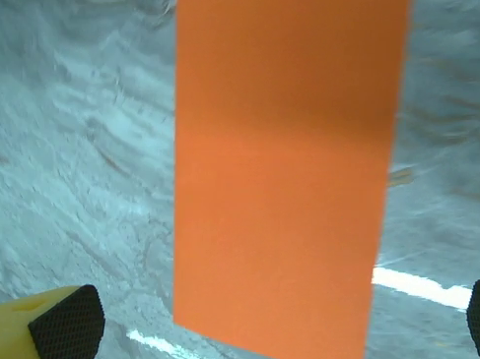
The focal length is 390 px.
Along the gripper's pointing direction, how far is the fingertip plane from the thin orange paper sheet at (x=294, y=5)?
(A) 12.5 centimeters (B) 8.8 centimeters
(B)
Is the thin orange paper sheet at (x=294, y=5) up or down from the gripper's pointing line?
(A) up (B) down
(A)
